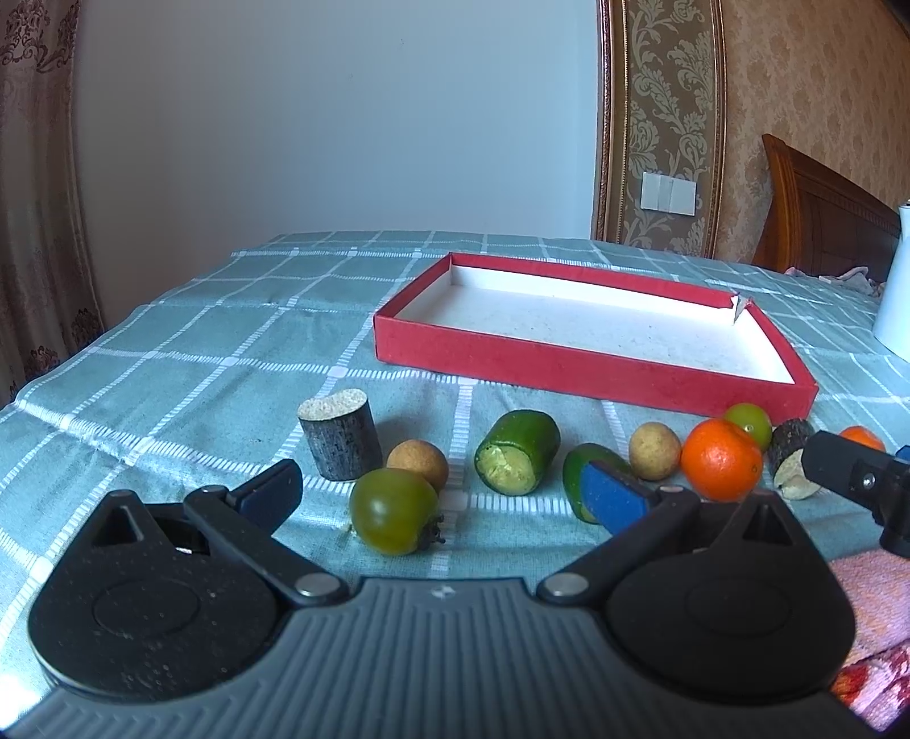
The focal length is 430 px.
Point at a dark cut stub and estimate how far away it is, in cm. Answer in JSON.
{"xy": [340, 433], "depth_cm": 18.5}
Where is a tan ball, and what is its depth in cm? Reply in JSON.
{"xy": [418, 462], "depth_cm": 17.6}
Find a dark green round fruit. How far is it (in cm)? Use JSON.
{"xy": [393, 502], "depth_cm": 14.6}
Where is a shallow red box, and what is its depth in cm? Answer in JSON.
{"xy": [569, 364], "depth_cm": 24.8}
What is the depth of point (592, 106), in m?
0.774
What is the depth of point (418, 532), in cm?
14.6
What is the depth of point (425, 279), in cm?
36.9
